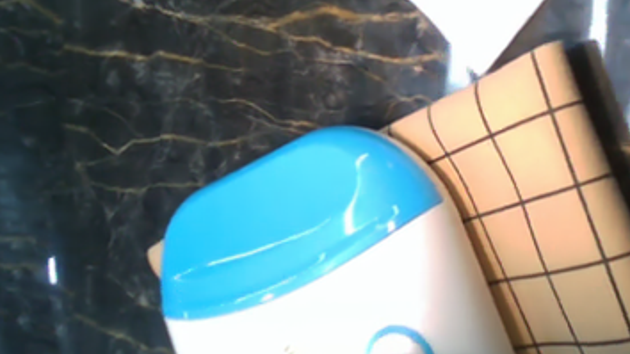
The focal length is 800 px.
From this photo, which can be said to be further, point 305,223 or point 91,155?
point 91,155

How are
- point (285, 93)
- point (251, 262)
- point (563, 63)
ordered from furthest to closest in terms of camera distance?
point (285, 93) → point (251, 262) → point (563, 63)

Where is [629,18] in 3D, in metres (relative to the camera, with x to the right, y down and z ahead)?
(0.093, -0.047, 0.230)

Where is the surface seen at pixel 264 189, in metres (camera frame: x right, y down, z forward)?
(-0.019, 0.005, 0.304)

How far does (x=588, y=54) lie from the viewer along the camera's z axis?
0.788 ft

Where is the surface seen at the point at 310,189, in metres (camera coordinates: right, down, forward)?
(-0.002, 0.004, 0.288)

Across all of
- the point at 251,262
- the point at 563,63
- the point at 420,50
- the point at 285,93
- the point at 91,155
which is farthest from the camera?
the point at 91,155

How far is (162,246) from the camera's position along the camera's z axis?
355mm

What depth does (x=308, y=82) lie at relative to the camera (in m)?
0.32

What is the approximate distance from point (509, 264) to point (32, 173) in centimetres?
29.1

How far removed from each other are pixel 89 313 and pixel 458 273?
0.25 metres

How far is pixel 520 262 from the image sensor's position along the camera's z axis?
258 mm

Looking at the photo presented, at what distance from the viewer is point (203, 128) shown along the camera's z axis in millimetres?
362

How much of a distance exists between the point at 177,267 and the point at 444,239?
0.13m

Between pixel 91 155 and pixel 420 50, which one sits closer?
pixel 420 50

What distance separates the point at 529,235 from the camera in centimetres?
25.1

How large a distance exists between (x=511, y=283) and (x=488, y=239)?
17 mm

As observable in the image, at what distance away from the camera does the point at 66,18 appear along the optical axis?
0.41 m

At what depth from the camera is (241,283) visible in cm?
31.0

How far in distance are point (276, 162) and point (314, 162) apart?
0.02 m

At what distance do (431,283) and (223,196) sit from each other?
9.8cm

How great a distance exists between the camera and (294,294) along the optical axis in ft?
0.96

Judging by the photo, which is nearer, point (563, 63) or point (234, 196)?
point (563, 63)
